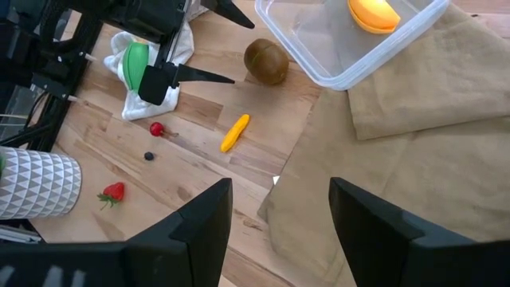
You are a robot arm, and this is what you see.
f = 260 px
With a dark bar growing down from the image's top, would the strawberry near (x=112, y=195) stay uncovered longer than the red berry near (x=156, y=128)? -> Yes.
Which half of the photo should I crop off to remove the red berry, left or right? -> Left.
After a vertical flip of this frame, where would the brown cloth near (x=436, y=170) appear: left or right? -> Right.
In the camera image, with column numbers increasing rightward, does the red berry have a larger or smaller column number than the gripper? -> Smaller.
